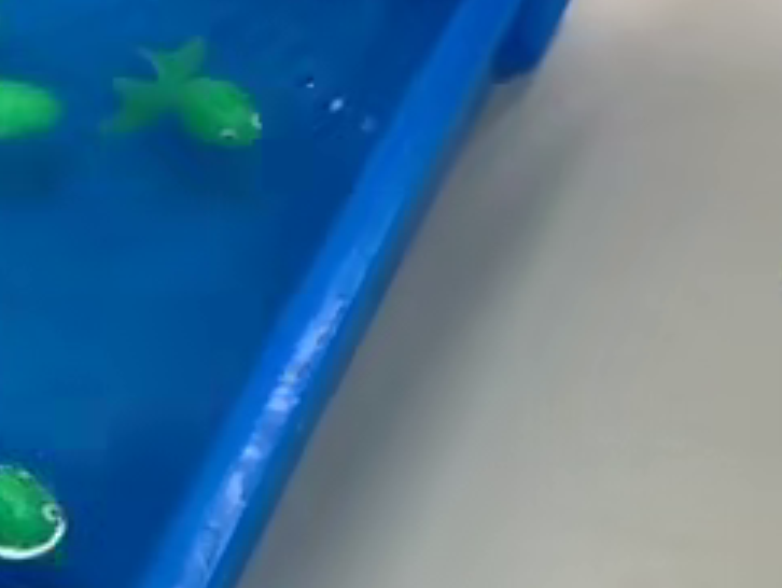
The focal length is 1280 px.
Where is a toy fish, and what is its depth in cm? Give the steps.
Pixel: (208, 105)
Edge pixels: (116, 81), (248, 96)
Size in the image = √((248 − 116)² + (96 − 81)²) = 133 px
Real size ≈ 3.3 cm
Depth = focal length × real size ÷ size in the image = 1280 × 3.3 ÷ 133 = 31.8 cm
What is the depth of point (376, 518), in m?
0.265
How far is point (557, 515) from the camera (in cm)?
26.7
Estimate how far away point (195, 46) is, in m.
0.337
